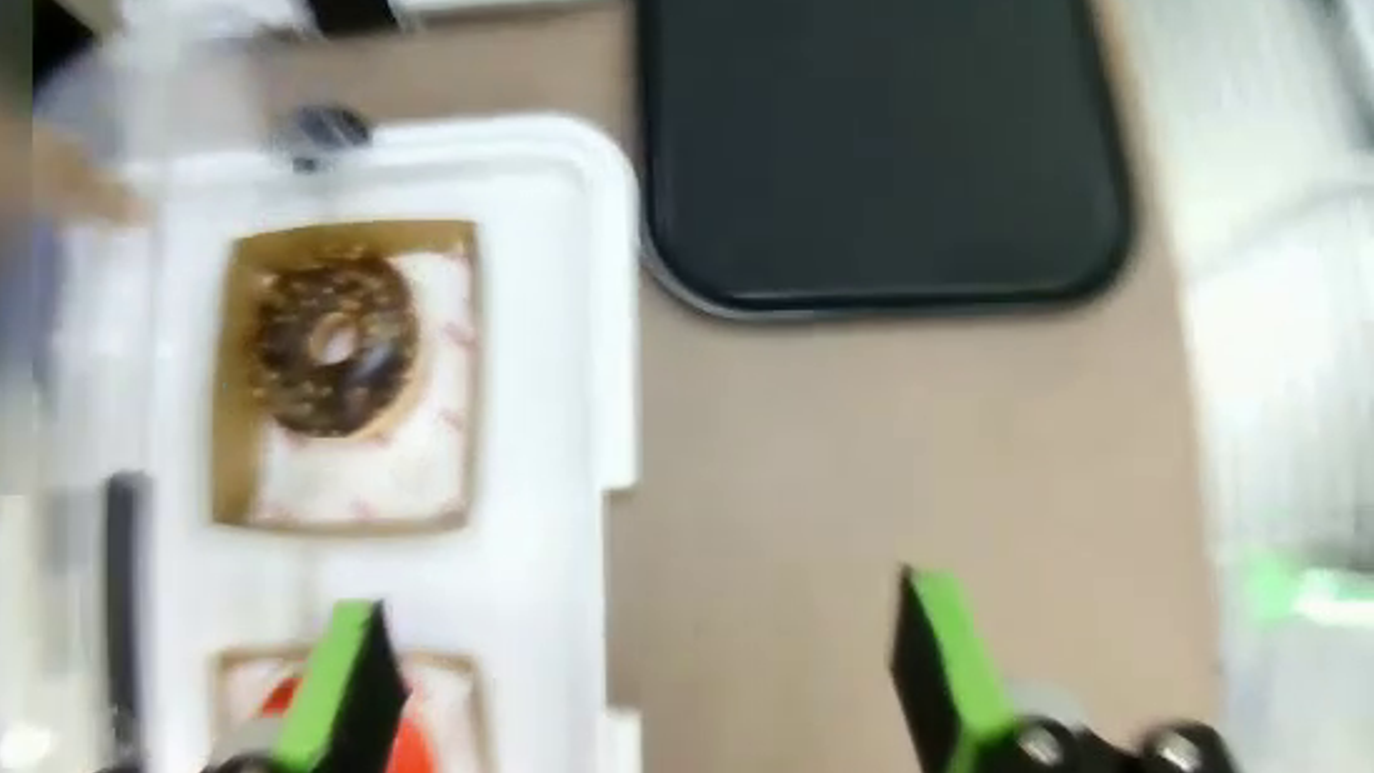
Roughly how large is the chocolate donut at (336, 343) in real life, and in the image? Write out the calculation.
Real size ≈ 8.4 cm
Edges: (335, 258), (335, 436)
Size in the image = 436 - 258 = 178 px
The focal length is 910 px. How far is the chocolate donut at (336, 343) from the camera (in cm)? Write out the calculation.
Distance = focal length × real size / size in the image = 910 × 8.4 / 178 = 42.9 cm
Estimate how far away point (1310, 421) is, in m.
0.49
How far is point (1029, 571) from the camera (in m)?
0.39
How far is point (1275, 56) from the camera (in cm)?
55.4
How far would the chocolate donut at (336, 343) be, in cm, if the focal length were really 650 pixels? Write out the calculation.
Distance = focal length × real size / size in the image = 650 × 8.4 / 178 = 30.7 cm
